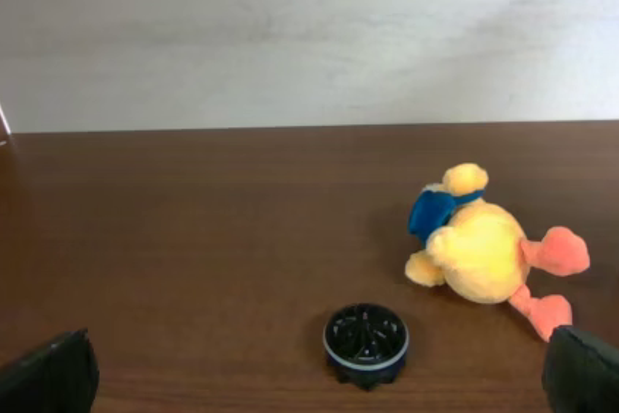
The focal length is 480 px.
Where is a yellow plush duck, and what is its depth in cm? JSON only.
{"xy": [479, 255], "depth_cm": 30.4}
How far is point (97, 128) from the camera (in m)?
0.668
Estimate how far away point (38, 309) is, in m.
0.362
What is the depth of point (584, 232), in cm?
39.8
